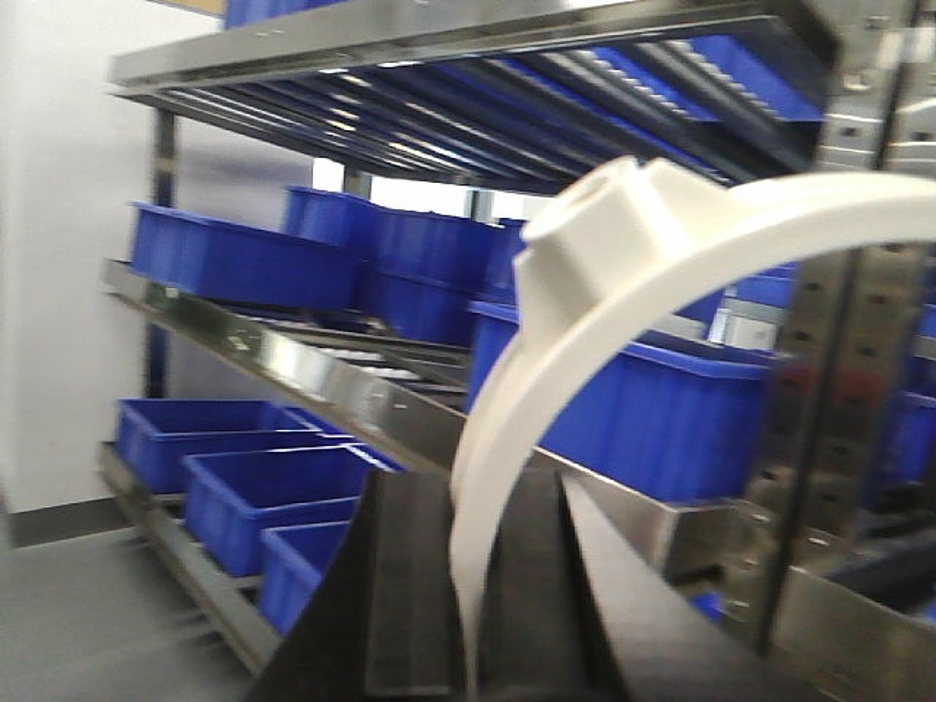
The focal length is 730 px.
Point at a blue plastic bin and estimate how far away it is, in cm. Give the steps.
Position in the image: (209, 256)
Endpoints: (233, 299), (249, 227)
Size in pixels = sqrt((249 - 233)^2 + (299 - 227)^2) = 74 px
Real size ≈ 20.1 cm
Depth = focal length * real size / size in pixels = 730 * 20.1 / 74 = 198.3 cm
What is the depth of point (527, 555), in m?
0.093
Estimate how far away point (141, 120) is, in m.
1.997
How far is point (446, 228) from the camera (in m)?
2.011
